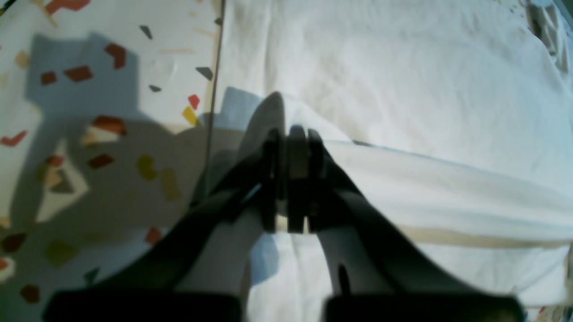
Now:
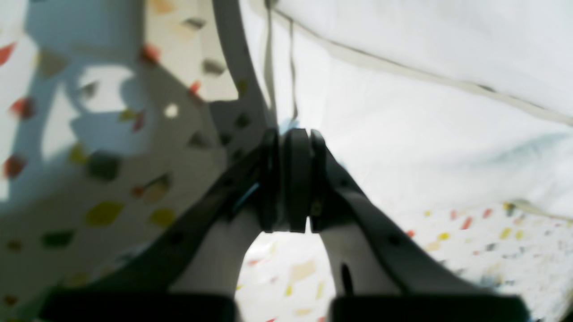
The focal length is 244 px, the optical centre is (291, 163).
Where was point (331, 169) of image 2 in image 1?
on the gripper
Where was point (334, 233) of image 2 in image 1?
on the gripper
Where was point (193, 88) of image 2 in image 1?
hidden
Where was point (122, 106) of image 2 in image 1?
hidden
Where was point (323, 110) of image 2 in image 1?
[303, 268]
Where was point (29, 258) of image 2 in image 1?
out of view
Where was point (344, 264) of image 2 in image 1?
on the gripper
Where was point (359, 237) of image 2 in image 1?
on the gripper
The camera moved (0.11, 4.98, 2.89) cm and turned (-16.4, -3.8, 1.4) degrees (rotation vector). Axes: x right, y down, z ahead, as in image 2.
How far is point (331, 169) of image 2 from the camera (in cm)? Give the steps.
In image 1: it moves with the camera, so can't triangulate
Depth: about 9.1 cm
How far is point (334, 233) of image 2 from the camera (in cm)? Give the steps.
In image 1: it moves with the camera, so can't triangulate
Depth: about 8.7 cm
